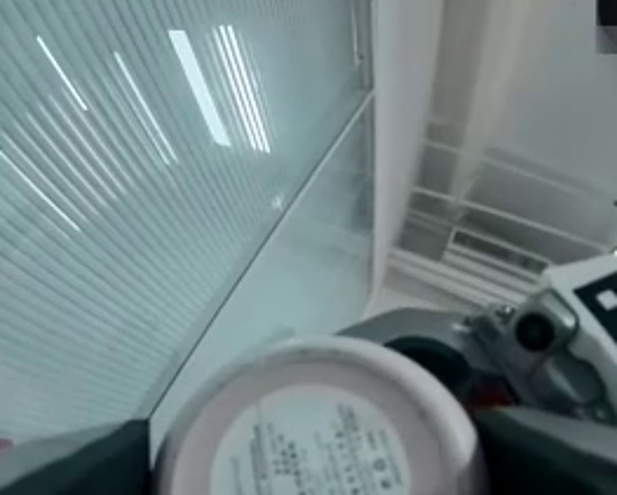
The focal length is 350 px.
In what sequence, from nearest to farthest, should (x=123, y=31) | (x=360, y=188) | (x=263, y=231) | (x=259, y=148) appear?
1. (x=123, y=31)
2. (x=259, y=148)
3. (x=263, y=231)
4. (x=360, y=188)

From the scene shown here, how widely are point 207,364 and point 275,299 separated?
0.417 m

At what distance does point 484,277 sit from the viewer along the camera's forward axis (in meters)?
3.061

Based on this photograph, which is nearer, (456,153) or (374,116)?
(374,116)

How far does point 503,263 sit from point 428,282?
2.471ft

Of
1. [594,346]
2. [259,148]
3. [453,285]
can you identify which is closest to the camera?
[594,346]

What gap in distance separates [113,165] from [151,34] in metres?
0.245

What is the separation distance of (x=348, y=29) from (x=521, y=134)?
76.13 inches

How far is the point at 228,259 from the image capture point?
3.369ft

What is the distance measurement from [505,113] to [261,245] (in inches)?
88.55

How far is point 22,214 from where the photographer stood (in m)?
0.455

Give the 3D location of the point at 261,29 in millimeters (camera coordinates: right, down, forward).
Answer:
(-114, -537, 786)

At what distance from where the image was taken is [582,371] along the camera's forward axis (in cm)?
12.5

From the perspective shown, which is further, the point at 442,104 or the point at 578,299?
the point at 442,104

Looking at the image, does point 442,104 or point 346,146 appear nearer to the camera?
point 346,146

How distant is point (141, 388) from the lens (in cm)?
84.7

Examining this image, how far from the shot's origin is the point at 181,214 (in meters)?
0.790

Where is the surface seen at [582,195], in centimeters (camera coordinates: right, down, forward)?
(224.9, -42.4, 248.1)

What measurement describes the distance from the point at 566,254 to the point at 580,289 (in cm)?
366.3

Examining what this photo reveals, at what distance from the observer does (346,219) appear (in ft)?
6.236

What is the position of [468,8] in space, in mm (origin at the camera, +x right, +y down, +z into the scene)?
(1071, -1606, 2001)

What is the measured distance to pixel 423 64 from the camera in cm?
211.9

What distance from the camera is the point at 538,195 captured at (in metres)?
2.738
